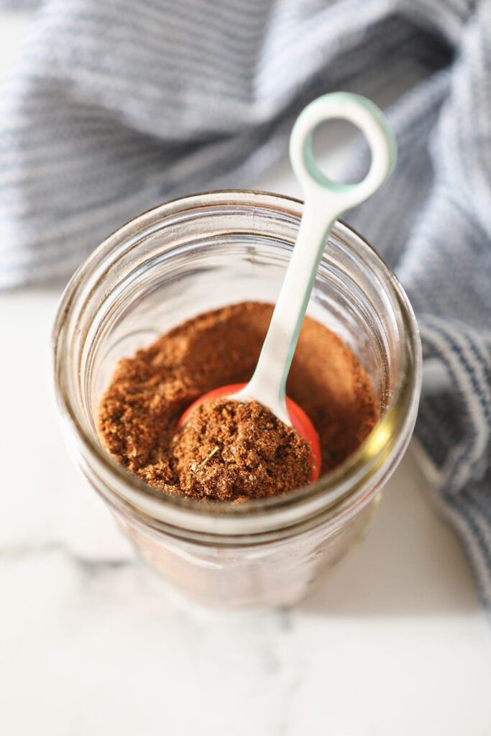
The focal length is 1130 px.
[request] Report the longest visible dimension of the ground spice at (224, 364).
(1) 3.3cm
(2) 7.1cm
(3) 1.5cm
(4) 15.5cm
[reply] (2)
[request] Please work out how wide the jar mouth at (259, 511) is.
(1) 15.4cm
(2) 8.1cm
(3) 29.3cm
(4) 55.7cm
[reply] (2)
[request] I'd like the distance from the camera to the jar mouth at (259, 511).
(1) 23.5cm
(2) 47.4cm
[reply] (1)
